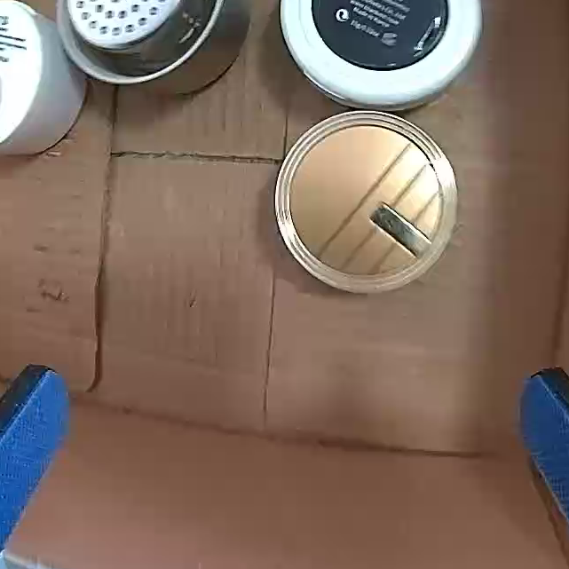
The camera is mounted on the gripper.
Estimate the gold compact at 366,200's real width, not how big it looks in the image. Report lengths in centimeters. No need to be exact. approximately 6 cm
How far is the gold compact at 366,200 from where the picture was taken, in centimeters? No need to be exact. approximately 19 cm
